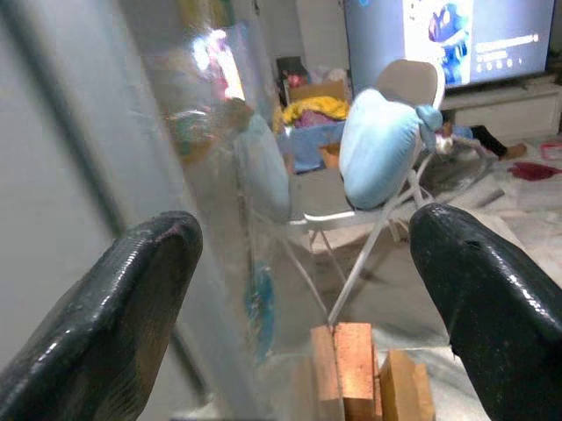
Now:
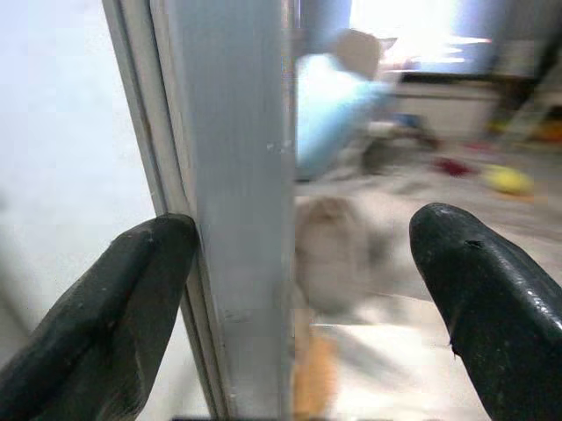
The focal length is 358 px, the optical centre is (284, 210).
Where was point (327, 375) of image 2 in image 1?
[423, 396]
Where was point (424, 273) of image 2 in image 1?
on the gripper
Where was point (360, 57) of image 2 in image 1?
[408, 85]
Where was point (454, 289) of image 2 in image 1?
on the gripper
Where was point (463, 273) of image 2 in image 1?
on the gripper
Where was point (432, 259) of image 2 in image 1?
on the gripper
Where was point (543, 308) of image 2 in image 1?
on the gripper
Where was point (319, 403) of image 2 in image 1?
out of view
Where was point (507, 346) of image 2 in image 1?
on the gripper
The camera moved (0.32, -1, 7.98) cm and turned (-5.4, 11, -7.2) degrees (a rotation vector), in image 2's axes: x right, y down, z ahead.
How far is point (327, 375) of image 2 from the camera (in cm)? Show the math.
Match in image 1: (423, 396)
Lens distortion: small
Without the rotation = (423, 396) rotated by (5.4, -11, 7.2) degrees = (325, 358)
Shift in y = 358 - 375 = -17 px
Pixels from centre = 358 - 210 = 148 px
Depth = (focal length × move down - pixels from centre × move ahead) / shift = (358 × (-1) - 148 × 7.98) / (-17) = (-358 - 1181.04) / (-17) = -1539.04 / (-17) = 90.5 cm
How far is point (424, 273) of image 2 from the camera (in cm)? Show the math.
Match in image 1: it moves with the camera, so can't triangulate
Estimated depth ≈ 9.2 cm
